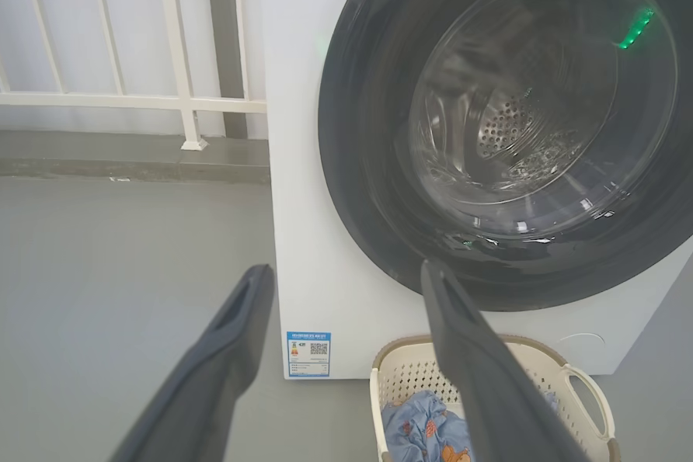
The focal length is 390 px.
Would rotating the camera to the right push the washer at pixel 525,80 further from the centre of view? no
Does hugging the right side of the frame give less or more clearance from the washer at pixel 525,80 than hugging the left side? less
